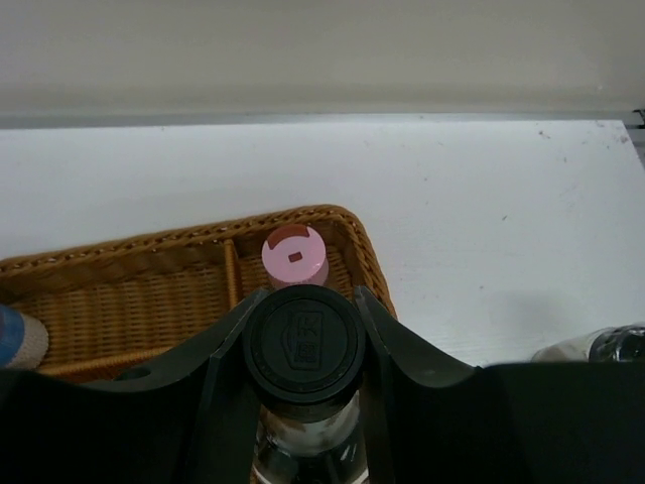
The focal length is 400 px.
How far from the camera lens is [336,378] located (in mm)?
90

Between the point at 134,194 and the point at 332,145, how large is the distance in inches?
9.15

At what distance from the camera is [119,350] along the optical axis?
0.36 m

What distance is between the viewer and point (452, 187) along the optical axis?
1.484 ft

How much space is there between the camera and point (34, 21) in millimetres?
390

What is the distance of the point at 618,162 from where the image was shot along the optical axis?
47.4cm

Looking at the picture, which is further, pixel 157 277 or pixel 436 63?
pixel 436 63

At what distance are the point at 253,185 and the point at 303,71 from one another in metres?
0.15

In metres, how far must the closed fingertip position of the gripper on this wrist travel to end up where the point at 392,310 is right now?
0.19

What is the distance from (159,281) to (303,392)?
0.34 metres

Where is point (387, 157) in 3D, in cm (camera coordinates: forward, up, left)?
(46.8, 10.4, -7.5)

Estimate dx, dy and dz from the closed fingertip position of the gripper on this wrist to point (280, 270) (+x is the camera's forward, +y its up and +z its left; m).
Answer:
(0.131, 0.002, 0.026)

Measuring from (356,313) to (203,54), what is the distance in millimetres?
426

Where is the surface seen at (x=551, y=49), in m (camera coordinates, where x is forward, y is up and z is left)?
(0.440, 0.220, -0.256)

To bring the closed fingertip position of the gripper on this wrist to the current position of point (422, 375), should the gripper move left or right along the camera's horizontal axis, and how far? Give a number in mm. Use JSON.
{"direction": "right", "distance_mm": 22}

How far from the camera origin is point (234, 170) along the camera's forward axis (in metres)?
0.46

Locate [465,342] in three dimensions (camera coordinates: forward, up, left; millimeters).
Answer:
(376, -92, -134)

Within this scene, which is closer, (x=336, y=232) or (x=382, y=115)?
(x=336, y=232)

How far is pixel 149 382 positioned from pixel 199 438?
13 millimetres

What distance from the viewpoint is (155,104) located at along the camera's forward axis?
1.617 feet

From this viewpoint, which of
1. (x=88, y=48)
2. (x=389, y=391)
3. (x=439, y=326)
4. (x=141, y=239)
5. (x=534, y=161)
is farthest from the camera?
(x=534, y=161)

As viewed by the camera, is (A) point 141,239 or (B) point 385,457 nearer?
(B) point 385,457

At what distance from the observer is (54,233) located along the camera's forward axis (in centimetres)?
41.8

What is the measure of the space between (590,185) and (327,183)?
0.31m

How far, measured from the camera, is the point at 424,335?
14.91 inches

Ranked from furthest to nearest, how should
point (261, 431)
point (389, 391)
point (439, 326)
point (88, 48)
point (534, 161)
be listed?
point (534, 161) > point (88, 48) > point (439, 326) > point (261, 431) > point (389, 391)

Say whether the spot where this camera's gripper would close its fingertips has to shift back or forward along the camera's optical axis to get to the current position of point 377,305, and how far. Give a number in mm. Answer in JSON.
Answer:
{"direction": "back", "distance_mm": 28}
